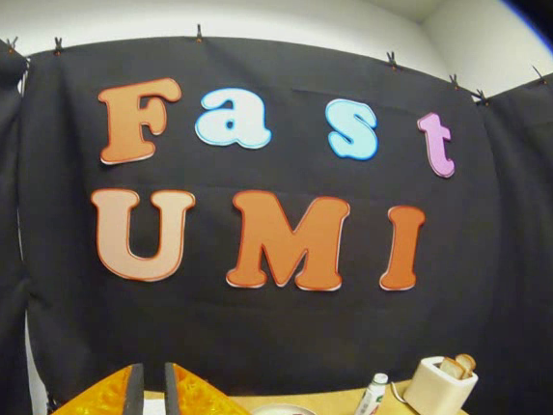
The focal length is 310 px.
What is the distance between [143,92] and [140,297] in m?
0.77

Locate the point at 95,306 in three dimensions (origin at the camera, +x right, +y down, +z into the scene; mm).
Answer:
(-578, 372, 830)

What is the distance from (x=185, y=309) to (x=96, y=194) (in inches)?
19.62

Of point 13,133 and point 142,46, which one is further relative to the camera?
point 142,46

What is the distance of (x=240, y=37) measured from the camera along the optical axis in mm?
1033

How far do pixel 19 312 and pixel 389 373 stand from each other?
54.05 inches

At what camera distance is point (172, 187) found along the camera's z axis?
2.867 ft

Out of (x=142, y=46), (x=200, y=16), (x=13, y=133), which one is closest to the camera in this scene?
(x=13, y=133)

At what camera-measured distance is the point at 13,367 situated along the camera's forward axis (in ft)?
1.98

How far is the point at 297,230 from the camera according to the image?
3.077 ft

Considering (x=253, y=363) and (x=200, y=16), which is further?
(x=200, y=16)

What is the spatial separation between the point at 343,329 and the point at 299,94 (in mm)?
886

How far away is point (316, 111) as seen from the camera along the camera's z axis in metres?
1.01

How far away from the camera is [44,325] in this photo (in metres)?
0.75

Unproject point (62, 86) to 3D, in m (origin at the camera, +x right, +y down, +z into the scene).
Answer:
(-0.711, -0.539, 0.843)

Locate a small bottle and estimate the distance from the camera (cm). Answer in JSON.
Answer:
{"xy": [367, 403], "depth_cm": 60.2}

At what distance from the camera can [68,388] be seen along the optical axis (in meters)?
0.74

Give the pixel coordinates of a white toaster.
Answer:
(440, 387)

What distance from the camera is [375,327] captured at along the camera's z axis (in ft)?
3.22
